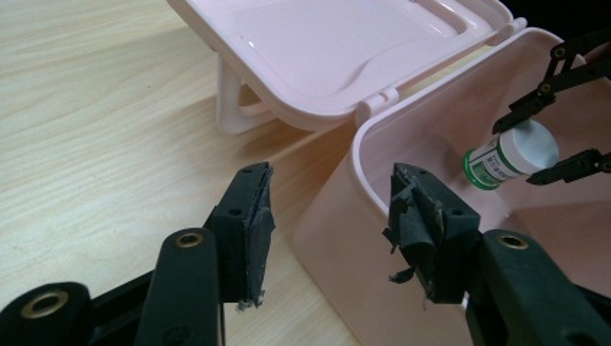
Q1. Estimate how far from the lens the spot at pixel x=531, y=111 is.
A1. 213 millimetres.

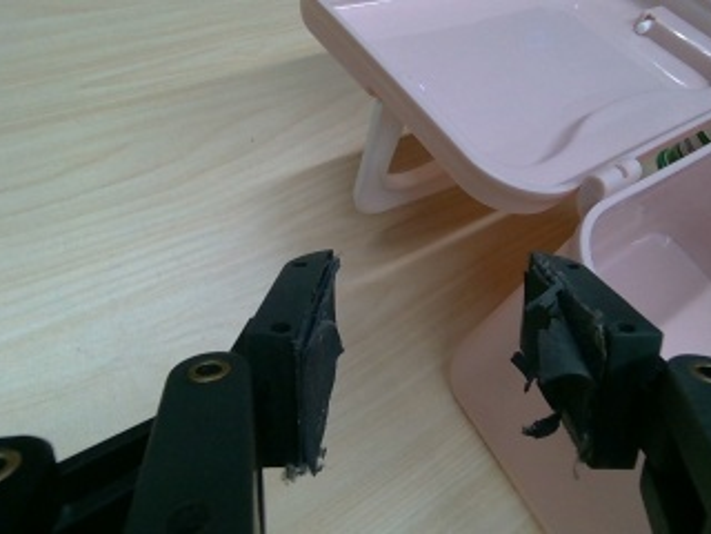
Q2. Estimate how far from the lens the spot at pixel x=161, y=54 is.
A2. 307 millimetres.

